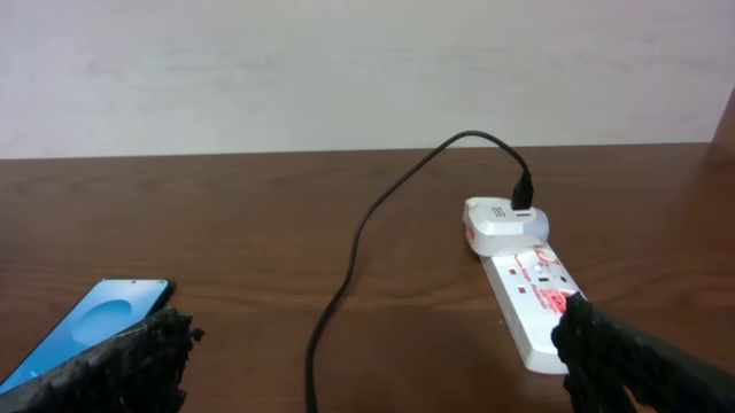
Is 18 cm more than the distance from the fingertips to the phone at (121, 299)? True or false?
False
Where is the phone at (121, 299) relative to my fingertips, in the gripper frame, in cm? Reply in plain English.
The fingertips will meet the phone at (121, 299) after a gripper-frame move of 21.6 cm to the left, 14.1 cm down and 18.9 cm forward.
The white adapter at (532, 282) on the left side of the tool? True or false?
False
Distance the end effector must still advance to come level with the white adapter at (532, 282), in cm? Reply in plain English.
Along where the gripper points, the separation between its tips and the white adapter at (532, 282) is 17.9 cm.
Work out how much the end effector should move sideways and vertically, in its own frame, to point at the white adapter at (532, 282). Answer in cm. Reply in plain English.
The alignment correction needed for the white adapter at (532, 282) in the end effector's frame is 13.7 cm to the right and 11.3 cm down.
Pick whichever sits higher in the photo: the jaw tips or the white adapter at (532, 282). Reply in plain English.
In the photo, the white adapter at (532, 282) appears higher than the jaw tips.
